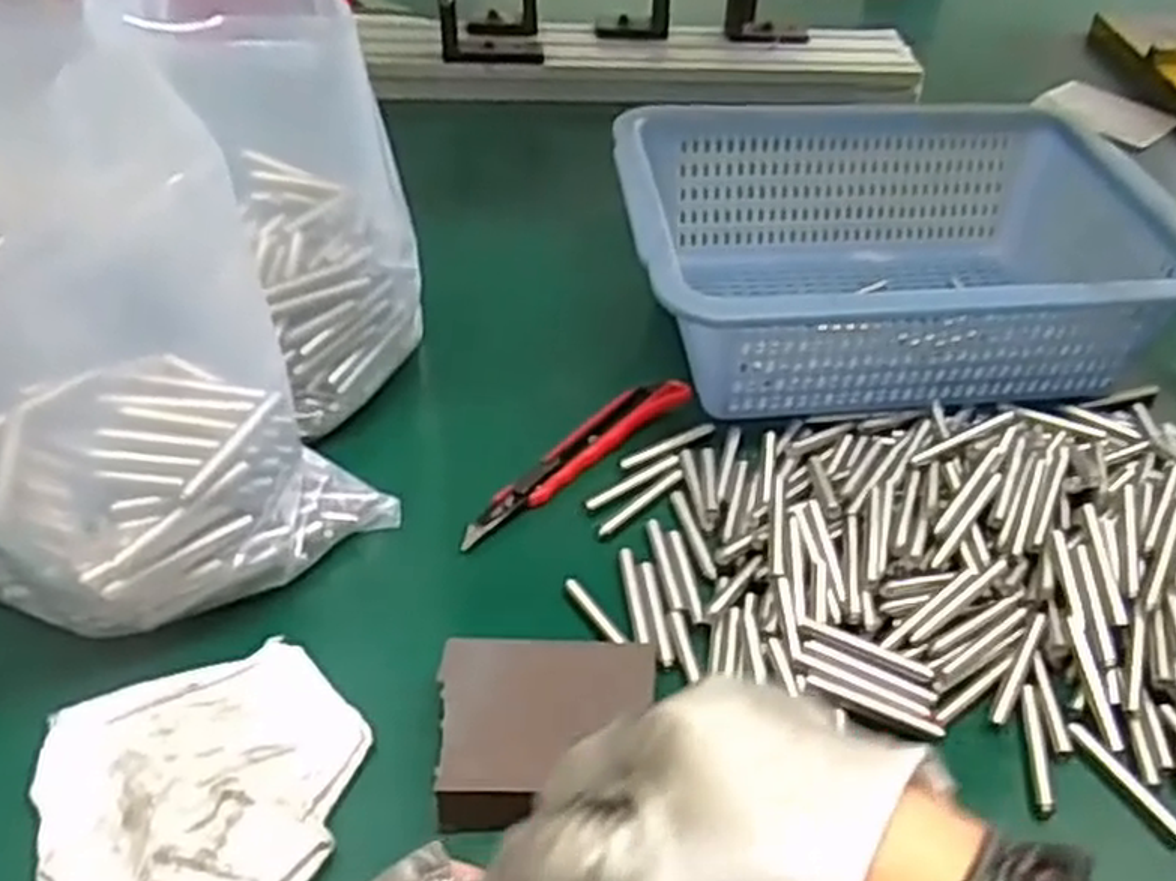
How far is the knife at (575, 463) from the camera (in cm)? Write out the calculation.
Edges: (459, 545), (687, 382)
True size across the view ≈ 14.1 cm
Size in the image = √((687 − 459)² + (545 − 382)²) = 280 px
Focal length ≈ 1070 px
Depth = focal length × true size ÷ size in the image = 1070 × 14.1 ÷ 280 = 53.9 cm
